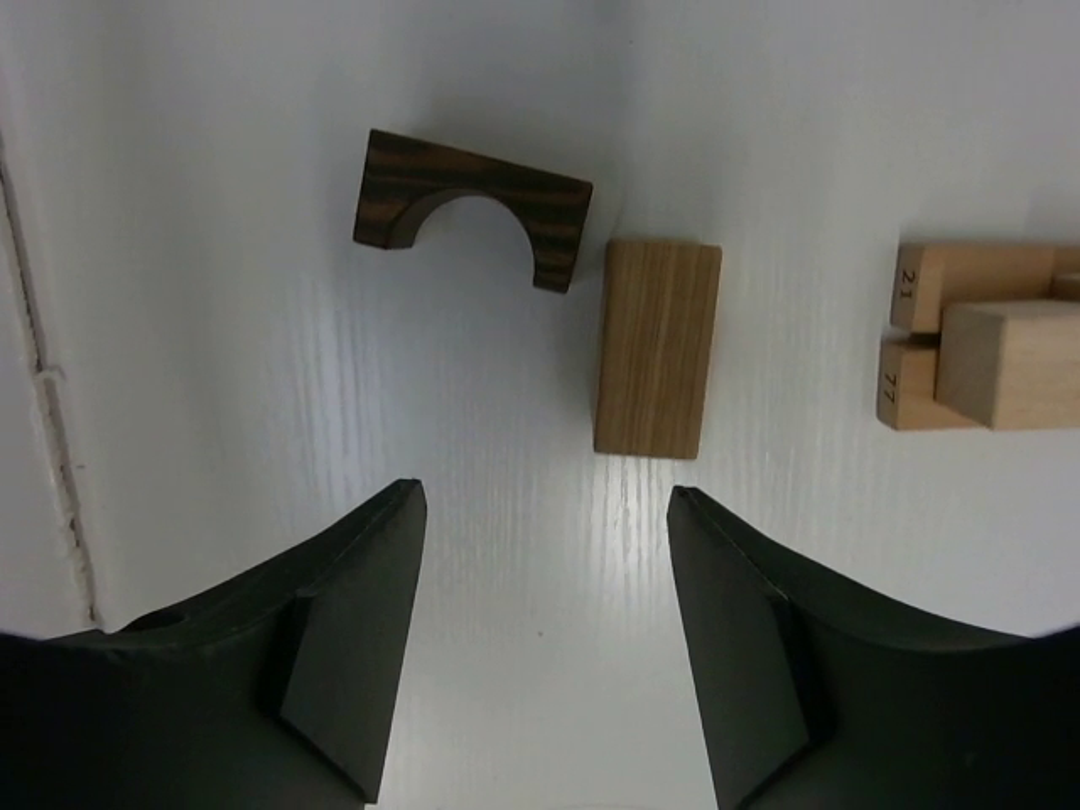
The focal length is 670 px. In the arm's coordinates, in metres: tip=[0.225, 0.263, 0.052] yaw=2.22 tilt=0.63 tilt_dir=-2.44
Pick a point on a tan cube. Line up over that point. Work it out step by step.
Tan cube: at (1009, 353)
Going straight down, the gripper lands at: (550, 432)
Gap right in the picture ≈ 0.115 m
Gap up in the picture ≈ 0.032 m
Picture right, in the arm's axes = (cos(yaw), sin(yaw)) = (cos(2.22), sin(2.22)) = (-0.605, 0.797)
Picture up, in the arm's axes = (-sin(yaw), cos(yaw)) = (-0.797, -0.605)
Move = gap right × picture right + gap up × picture up = 0.115 × (-0.605, 0.797) + 0.032 × (-0.797, -0.605) = (-0.095, 0.072) m
Goal = tip + move = (0.225, 0.263) + (-0.095, 0.072) = (0.130, 0.335) m
Distance to move = √((-0.095)² + 0.072²) = 0.119 m
Lined up to begin with (within 0.02 m)? 0.119 ≥ 0.02, so no
